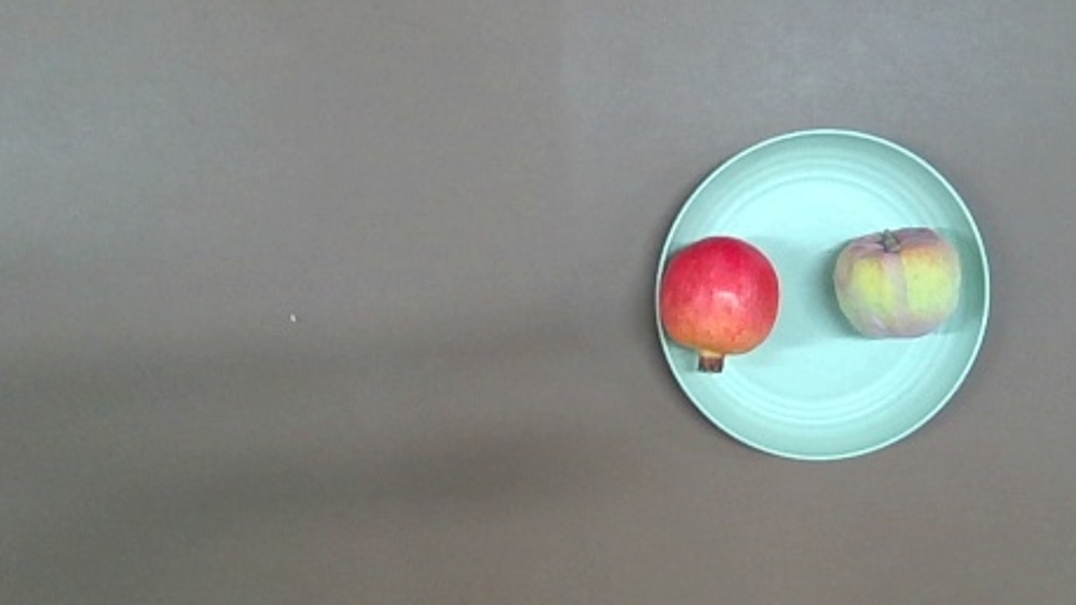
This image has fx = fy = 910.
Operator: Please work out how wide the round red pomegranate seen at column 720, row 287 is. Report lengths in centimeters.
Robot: 7.9 centimeters
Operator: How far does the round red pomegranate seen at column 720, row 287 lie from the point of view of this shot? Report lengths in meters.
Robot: 0.562 meters
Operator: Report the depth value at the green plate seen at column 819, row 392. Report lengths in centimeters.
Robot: 64.1 centimeters
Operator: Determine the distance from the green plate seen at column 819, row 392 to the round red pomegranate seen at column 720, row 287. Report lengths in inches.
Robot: 5.2 inches
